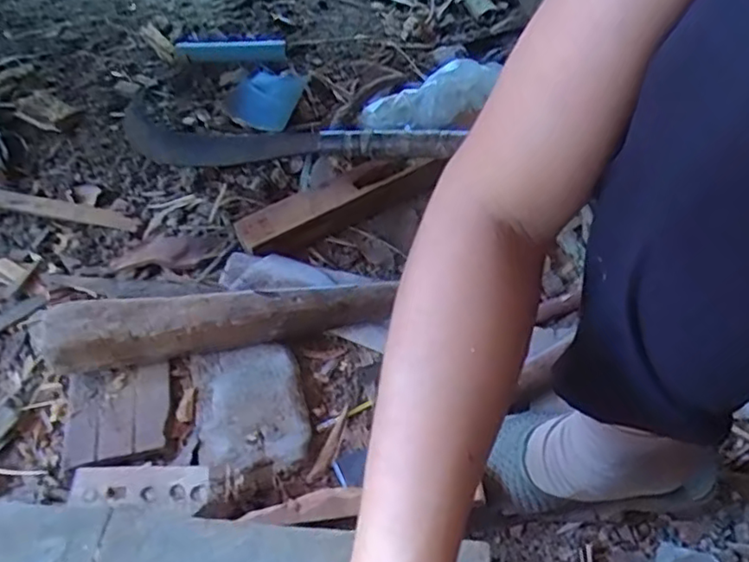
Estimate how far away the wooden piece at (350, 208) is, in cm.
73.4
